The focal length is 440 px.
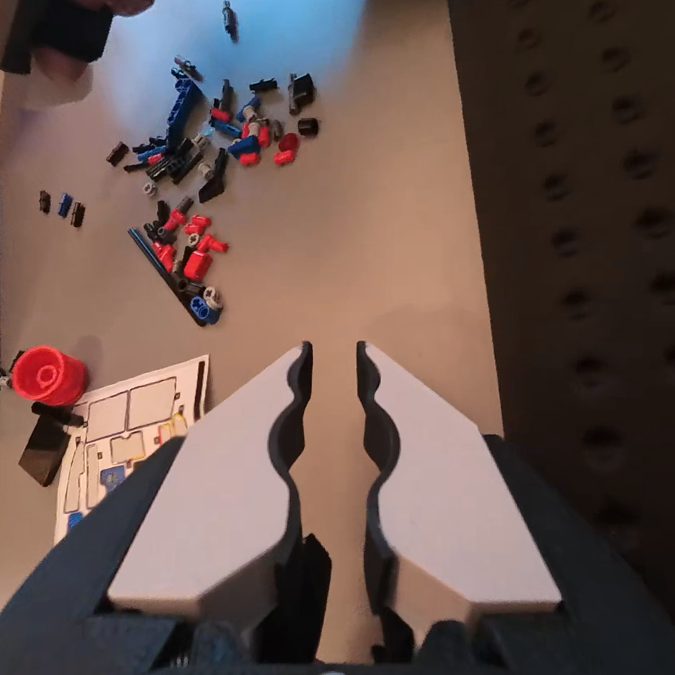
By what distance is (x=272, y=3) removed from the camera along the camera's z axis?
0.973ft

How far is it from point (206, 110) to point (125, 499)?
0.897 ft

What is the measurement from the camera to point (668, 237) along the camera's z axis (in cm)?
13.7

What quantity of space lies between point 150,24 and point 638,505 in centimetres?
41.9

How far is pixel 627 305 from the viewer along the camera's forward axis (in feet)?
0.44

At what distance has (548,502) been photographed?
0.247 feet

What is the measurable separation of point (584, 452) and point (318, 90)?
223 millimetres

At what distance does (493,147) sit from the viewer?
0.592ft

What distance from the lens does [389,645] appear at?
14.3cm

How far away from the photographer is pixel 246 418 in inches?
3.85

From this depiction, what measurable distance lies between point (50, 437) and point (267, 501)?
9.38 inches

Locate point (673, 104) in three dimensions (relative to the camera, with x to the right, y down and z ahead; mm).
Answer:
(106, -71, 151)

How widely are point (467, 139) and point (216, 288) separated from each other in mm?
137

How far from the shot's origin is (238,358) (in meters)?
0.22

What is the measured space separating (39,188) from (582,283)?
0.38 m

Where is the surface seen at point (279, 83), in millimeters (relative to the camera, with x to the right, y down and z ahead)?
(-33, -138, 270)

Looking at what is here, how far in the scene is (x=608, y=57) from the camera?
0.17 meters

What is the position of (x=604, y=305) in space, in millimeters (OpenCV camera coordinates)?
(82, -8, 138)
